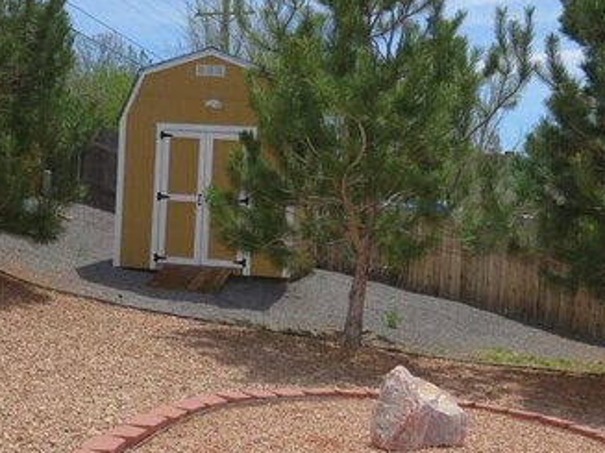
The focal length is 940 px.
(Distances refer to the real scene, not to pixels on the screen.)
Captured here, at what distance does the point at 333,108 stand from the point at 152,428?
3.97 meters

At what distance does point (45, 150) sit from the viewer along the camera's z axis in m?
9.47

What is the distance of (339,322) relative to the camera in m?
11.1

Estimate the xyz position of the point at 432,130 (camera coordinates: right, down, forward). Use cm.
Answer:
(113, -84, 823)

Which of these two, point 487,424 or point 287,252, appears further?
point 287,252

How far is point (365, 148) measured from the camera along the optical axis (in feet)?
27.1

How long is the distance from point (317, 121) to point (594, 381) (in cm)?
338

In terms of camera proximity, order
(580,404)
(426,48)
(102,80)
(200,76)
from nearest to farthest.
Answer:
(580,404) < (426,48) < (200,76) < (102,80)

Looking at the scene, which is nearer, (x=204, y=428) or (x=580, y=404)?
(x=204, y=428)

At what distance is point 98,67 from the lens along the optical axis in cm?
2709

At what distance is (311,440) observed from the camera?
489cm

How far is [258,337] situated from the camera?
8916 mm

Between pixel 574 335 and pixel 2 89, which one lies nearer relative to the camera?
pixel 2 89

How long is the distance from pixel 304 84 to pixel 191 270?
4.70 m

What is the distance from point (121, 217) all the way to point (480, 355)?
18.2ft

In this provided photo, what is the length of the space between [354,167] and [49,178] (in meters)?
3.31

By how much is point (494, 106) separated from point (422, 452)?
17.7ft

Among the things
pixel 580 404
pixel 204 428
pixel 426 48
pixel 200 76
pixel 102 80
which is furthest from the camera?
pixel 102 80

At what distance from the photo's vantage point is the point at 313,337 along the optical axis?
31.6 feet

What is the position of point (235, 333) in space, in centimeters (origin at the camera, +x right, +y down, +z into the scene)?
(-63, 102, 898)

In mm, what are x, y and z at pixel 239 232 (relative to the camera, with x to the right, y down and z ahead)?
(-592, 54, 8903)

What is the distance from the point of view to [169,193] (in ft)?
42.6

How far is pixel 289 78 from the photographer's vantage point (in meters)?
8.46
